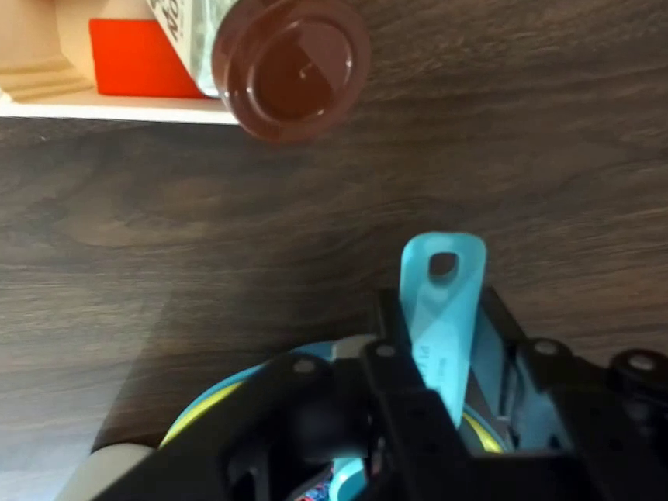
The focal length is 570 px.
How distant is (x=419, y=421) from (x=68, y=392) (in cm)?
30.3

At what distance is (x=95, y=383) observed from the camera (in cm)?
33.3

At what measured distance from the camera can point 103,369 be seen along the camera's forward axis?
328 millimetres

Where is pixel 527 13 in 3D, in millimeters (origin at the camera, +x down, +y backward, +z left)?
(-98, -236, -80)

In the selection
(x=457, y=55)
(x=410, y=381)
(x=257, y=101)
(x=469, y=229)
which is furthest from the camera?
(x=469, y=229)

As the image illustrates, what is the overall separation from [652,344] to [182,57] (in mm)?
259

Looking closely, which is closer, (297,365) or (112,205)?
(297,365)

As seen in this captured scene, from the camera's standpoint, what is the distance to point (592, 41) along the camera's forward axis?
23.8 centimetres

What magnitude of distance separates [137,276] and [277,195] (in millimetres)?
90

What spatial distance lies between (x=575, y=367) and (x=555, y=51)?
0.167 metres

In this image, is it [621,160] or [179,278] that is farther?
[179,278]

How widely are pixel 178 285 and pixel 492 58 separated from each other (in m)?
0.190

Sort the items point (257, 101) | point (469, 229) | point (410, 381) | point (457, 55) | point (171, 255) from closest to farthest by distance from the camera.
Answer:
point (410, 381)
point (257, 101)
point (457, 55)
point (469, 229)
point (171, 255)

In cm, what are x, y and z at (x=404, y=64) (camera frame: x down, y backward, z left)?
(-8.1, -24.8, -3.1)

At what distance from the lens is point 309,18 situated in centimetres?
14.3

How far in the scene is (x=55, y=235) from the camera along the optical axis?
0.979 feet

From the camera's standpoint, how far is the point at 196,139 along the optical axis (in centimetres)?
27.1

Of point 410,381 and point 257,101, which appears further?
point 257,101

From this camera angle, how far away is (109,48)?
0.741 feet

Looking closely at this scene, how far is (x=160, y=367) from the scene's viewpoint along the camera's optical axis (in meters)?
0.324

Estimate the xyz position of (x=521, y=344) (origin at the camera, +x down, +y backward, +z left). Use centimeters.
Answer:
(2.2, -13.5, -4.4)

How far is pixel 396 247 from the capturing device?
0.921ft

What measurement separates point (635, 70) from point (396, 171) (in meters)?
0.108
